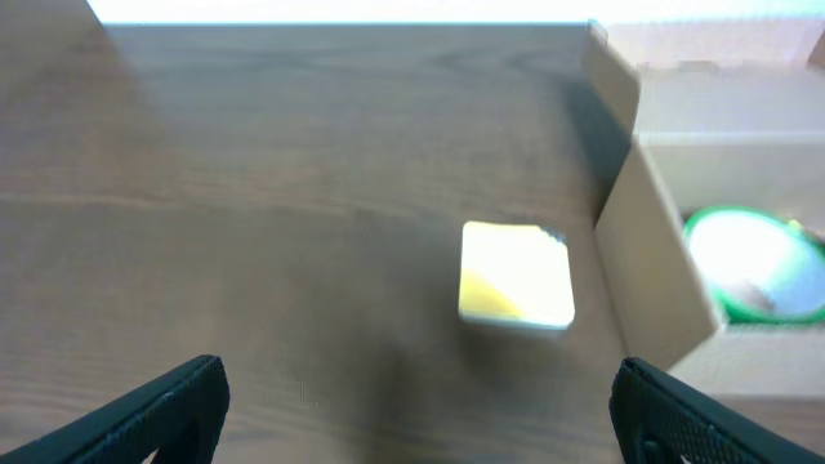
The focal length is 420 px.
Prompt: The box at (723, 123) would linger in the frame longest under a pan in which direction, right or left?
Response: right

Prompt: Pulling the green tape roll at (757, 257) to centre it in the picture: is the trailing edge its right or left side?
Response: right

